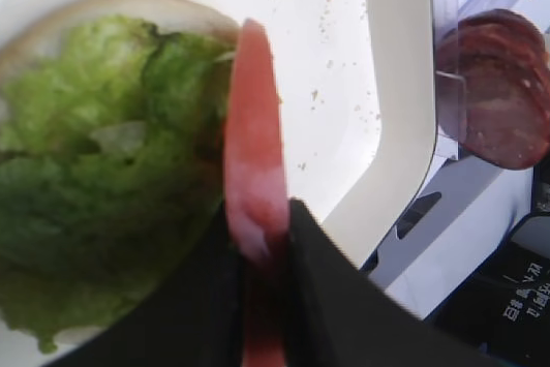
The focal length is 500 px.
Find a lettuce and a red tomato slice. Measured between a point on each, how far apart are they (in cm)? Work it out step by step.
Lettuce: at (83, 174), depth ≈ 10.4 cm
Red tomato slice: at (252, 144), depth ≈ 9.9 cm
Difference across the image ≈ 3.5 cm
Depth difference = 10.4 - 9.9 = 0.5 cm
Distance = √(difference across the image² + depth difference²) = √(3.5² + 0.5²) = 3.5 cm
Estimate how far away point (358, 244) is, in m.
0.23
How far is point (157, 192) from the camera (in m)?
0.12
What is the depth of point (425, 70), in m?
0.22
